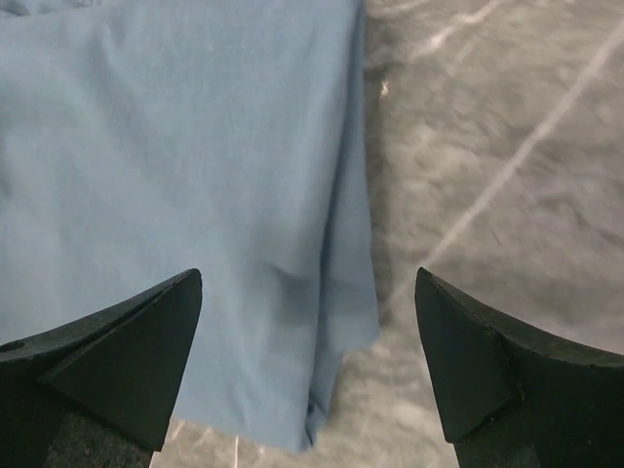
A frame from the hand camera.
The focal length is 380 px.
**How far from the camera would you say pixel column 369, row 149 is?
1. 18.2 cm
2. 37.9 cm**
1

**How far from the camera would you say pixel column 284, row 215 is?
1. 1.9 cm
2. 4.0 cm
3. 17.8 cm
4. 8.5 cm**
3

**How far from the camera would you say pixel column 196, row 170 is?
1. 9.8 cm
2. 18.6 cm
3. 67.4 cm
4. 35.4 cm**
2

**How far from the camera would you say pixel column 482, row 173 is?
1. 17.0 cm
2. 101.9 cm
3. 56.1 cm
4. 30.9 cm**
1

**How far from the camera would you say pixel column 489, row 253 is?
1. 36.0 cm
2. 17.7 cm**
2

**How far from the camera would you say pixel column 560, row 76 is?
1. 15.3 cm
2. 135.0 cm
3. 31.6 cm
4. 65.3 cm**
1

